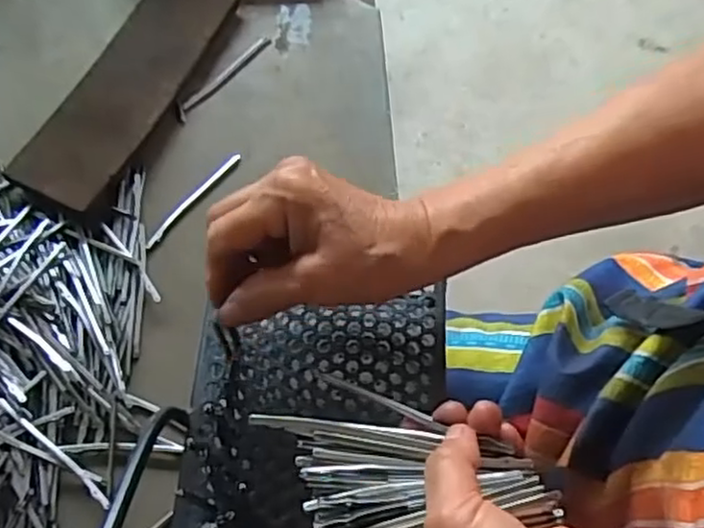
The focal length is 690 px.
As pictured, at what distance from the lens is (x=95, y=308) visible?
0.487 metres

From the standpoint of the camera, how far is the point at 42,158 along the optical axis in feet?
1.741

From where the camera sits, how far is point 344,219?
0.336 meters

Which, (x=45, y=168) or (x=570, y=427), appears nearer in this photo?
(x=570, y=427)

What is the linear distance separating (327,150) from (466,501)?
0.349m

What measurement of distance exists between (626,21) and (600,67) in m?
0.115

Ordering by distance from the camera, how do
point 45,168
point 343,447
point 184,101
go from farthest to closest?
point 184,101
point 45,168
point 343,447

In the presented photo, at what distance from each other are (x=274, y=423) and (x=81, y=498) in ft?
0.647

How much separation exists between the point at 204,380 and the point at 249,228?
0.367 feet

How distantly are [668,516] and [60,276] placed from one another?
41.6 centimetres

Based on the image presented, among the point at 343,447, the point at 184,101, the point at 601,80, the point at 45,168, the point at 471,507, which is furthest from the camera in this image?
the point at 601,80

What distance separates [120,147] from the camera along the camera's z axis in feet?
1.795

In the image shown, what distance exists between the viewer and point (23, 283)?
48.9 centimetres

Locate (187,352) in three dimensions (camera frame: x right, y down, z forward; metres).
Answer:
(-0.118, 0.064, 0.492)

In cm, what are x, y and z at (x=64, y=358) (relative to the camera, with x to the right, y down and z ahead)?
(-19.8, 6.5, 46.9)

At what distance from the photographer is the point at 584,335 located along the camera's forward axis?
19.48 inches

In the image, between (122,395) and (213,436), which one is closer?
(213,436)

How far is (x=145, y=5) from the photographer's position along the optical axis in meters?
0.621

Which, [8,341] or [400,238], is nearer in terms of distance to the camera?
[400,238]

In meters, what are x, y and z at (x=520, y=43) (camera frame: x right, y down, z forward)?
(0.314, -0.411, 1.306)

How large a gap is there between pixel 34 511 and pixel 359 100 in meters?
0.400

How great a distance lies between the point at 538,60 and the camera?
1.289 metres

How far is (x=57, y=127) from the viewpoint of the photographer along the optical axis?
544 millimetres
